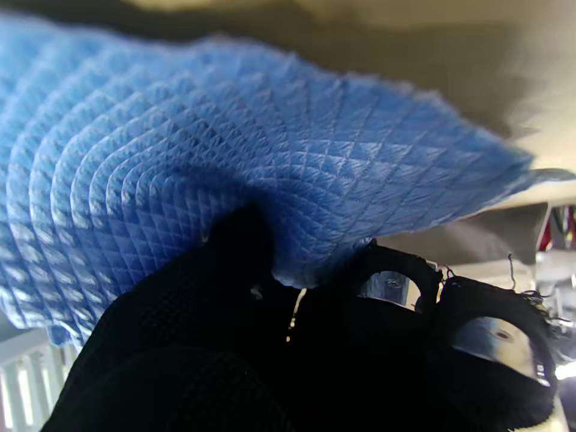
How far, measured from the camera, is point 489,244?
0.569 metres

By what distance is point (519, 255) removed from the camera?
1.843ft

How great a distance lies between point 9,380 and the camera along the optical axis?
0.179 meters

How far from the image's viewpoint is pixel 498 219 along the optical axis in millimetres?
567

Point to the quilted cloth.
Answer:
[160, 180]
